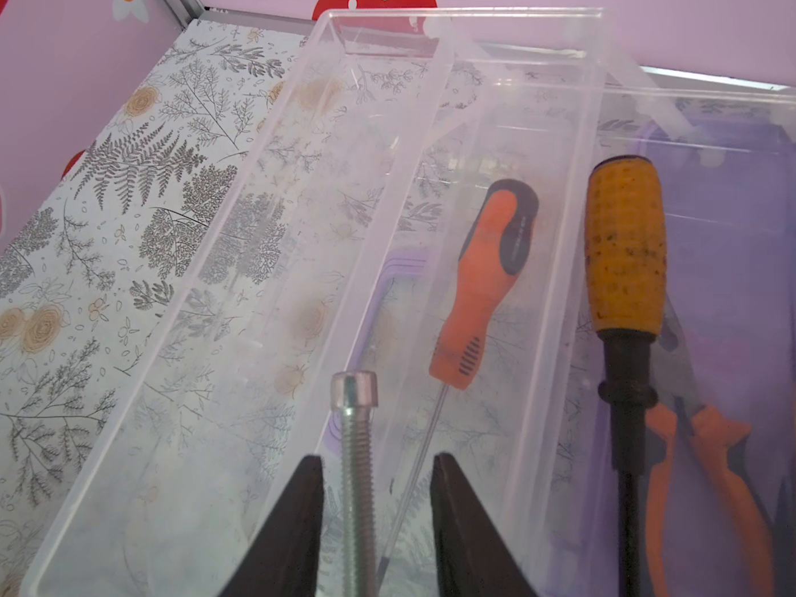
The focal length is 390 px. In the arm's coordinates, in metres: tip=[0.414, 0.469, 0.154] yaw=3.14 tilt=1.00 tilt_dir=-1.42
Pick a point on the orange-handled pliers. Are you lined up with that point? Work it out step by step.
Orange-handled pliers: at (717, 436)
Spot straight below the gripper: (382, 481)
Error right in the picture ≈ 0.131 m
Error up in the picture ≈ 0.016 m
Picture right, in the arm's axes = (cos(yaw), sin(yaw)) = (cos(3.14), sin(3.14)) = (-1.000, 0.002)
Picture up, in the arm's axes = (-sin(yaw), cos(yaw)) = (-0.002, -1.000)
Move = error right · picture right + error up · picture up = 0.131 · (-1.000, 0.002) + 0.016 · (-0.002, -1.000) = (-0.131, -0.016) m
Goal = tip + move = (0.414, 0.469) + (-0.131, -0.016) = (0.283, 0.453) m
Length of the move = √((-0.131)² + (-0.016)²) = 0.132 m
Lined up (within 0.02 m)? 0.132 ≥ 0.02, so no
